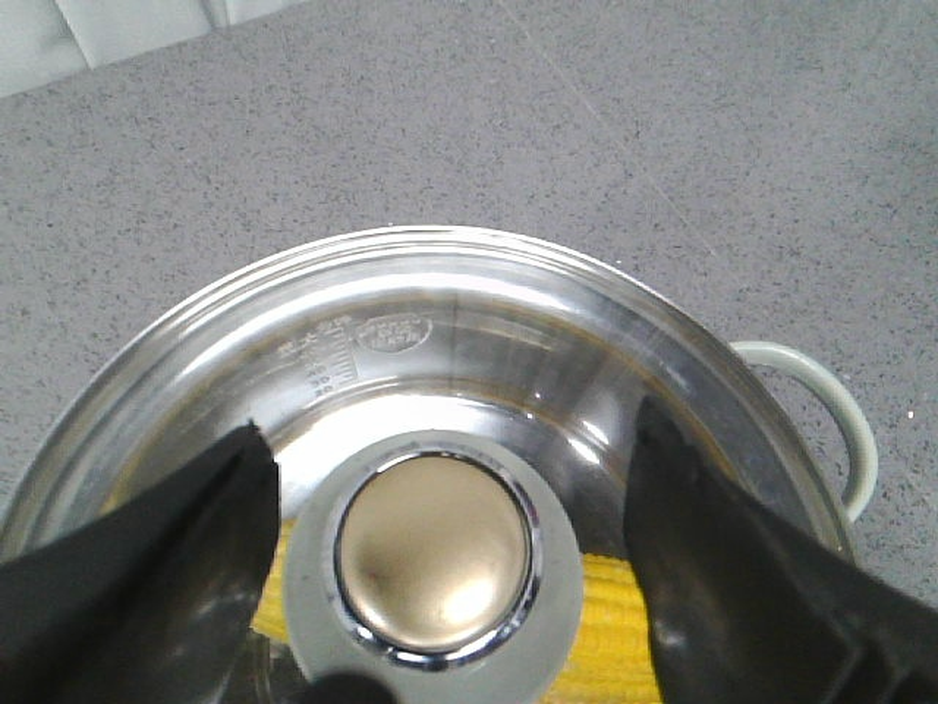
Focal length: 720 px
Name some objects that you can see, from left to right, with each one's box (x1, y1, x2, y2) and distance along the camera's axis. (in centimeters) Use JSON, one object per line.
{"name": "stainless steel pot", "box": [0, 227, 852, 559], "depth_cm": 26.5}
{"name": "yellow ridged object", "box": [252, 522, 661, 704], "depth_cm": 22.7}

